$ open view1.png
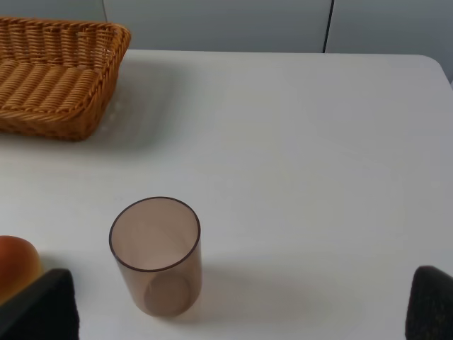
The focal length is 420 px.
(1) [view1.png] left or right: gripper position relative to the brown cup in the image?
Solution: right
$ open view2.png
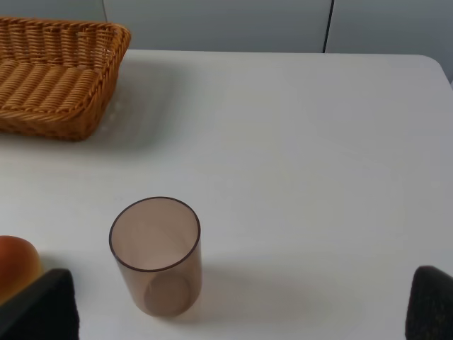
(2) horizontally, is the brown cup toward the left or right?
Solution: left
